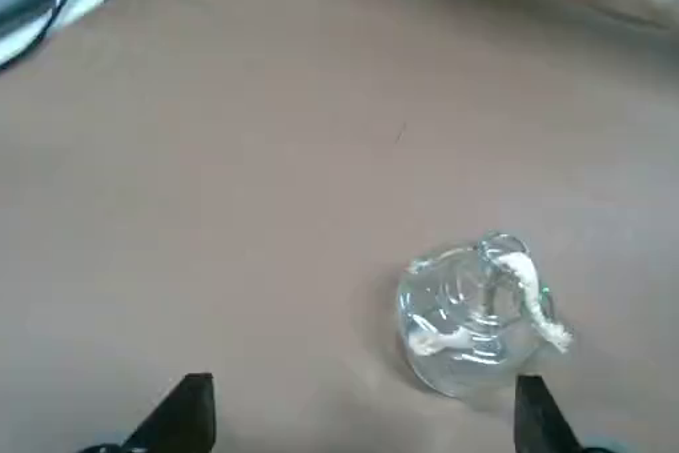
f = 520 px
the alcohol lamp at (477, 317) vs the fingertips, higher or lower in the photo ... Higher.
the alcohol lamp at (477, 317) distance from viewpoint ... 9.6 in.
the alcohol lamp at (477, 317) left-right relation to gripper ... Right.
